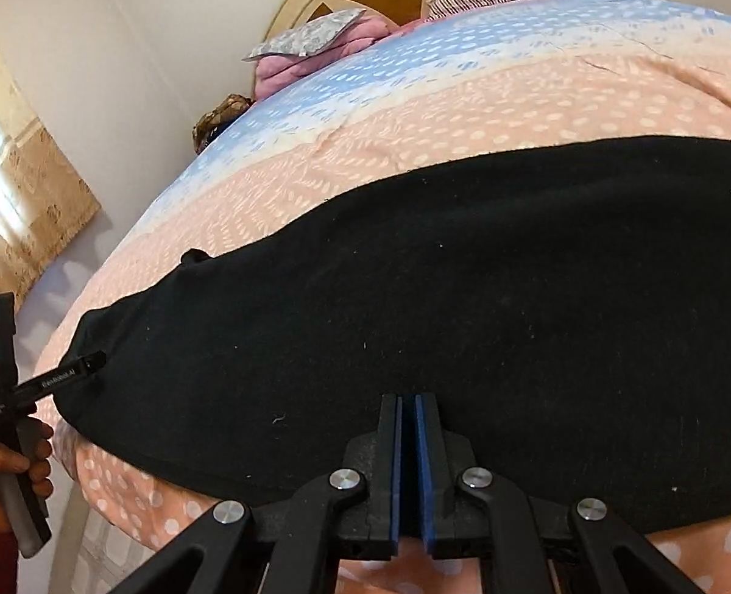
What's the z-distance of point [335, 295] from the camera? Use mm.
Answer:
158
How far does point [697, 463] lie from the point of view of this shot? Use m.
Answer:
0.060
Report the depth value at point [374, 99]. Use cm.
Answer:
46.7
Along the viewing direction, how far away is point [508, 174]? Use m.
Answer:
0.143
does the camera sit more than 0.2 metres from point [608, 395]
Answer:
no
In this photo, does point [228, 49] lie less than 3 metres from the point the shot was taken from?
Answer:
yes
